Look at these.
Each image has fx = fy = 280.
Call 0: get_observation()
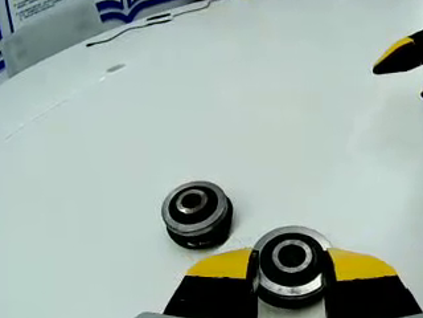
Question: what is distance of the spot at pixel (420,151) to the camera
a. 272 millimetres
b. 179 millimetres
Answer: b

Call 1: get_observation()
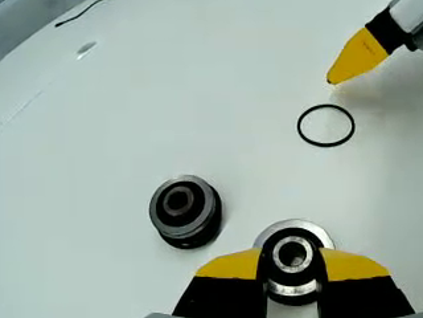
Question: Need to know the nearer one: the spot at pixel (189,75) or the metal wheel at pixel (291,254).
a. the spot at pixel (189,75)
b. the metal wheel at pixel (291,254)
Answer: b

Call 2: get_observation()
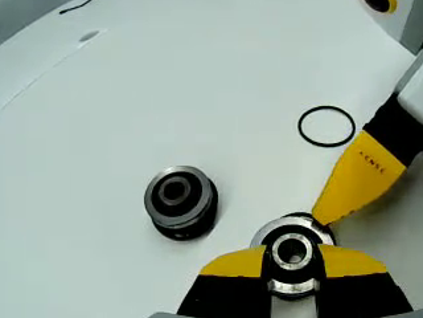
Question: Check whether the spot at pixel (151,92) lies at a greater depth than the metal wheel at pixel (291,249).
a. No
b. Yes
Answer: b

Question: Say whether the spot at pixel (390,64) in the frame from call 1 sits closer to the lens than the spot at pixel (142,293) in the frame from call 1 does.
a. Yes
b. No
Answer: b

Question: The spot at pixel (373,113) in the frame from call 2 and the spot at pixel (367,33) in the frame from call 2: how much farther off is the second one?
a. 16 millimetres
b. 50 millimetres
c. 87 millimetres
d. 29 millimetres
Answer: c

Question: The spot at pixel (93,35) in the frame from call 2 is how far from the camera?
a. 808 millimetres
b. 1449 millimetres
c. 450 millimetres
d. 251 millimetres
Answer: c

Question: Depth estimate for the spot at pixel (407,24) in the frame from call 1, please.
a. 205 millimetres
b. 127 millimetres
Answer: b

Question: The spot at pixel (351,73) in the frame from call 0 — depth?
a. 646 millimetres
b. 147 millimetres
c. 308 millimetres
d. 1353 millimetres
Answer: c

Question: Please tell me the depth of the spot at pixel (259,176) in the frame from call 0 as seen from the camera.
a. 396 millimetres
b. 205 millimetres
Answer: b

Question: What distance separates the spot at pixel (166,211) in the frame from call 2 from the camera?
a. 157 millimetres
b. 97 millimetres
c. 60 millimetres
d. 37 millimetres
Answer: a

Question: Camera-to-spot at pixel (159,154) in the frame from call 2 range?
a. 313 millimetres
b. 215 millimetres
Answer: b

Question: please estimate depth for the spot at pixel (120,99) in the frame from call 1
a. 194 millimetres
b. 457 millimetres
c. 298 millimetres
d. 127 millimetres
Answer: c

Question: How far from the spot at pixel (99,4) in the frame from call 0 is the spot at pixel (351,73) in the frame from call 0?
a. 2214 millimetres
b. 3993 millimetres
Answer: a

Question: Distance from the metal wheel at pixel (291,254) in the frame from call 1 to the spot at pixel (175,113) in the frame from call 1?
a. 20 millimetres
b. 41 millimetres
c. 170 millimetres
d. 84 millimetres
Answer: c

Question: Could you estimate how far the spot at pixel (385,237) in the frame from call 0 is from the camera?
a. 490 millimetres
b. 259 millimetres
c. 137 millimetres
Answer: c

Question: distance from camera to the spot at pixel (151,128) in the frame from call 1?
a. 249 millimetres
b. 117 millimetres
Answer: a

